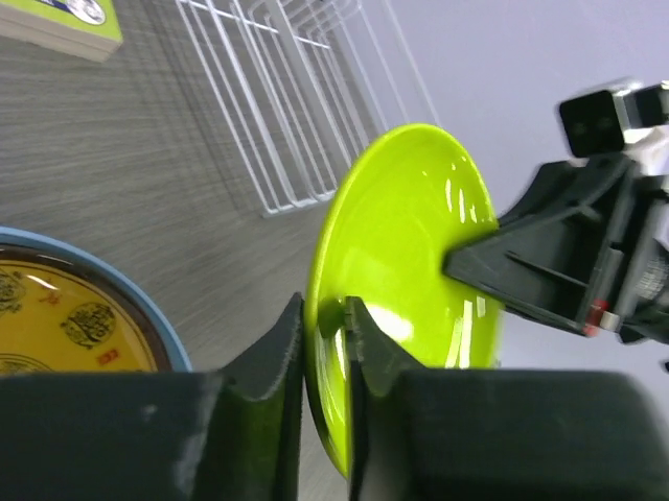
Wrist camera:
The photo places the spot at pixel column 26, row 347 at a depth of 7.3 inches.
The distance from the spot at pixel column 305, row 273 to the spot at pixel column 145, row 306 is 7.4 inches.
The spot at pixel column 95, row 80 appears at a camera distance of 10.9 inches.
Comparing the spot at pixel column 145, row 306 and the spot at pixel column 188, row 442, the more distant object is the spot at pixel column 145, row 306.
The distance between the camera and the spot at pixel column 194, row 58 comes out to 14.3 inches.
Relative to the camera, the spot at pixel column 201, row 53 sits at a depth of 14.5 inches.
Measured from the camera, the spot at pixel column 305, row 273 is 15.7 inches away.
